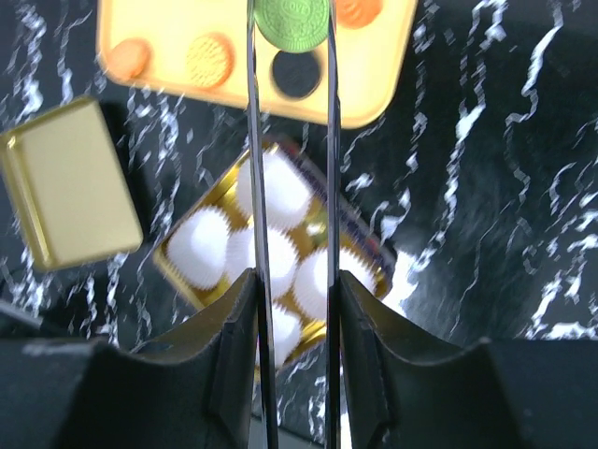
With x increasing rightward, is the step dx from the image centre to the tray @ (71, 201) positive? no
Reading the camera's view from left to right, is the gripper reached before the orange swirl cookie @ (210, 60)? no
